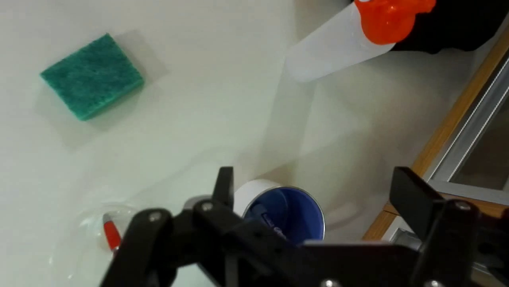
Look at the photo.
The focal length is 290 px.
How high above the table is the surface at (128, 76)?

2.0 centimetres

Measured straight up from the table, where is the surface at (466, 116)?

10.1 centimetres

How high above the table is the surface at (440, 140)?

8.9 centimetres

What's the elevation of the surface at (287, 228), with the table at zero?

1.8 centimetres

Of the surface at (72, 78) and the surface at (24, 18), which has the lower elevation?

the surface at (24, 18)

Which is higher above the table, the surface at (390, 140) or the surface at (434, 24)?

the surface at (434, 24)

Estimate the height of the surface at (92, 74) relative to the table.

2.1 centimetres

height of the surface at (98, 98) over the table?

2.2 centimetres

